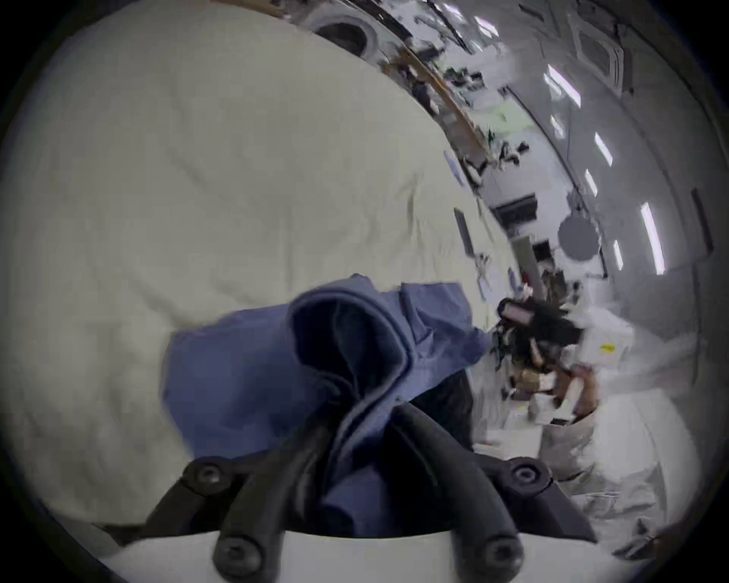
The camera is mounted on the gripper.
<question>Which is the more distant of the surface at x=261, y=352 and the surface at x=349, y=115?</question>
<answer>surface at x=349, y=115</answer>
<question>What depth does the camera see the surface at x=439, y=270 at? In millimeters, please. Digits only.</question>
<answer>489</answer>
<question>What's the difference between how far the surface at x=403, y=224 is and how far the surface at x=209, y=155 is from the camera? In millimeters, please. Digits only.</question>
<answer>260</answer>
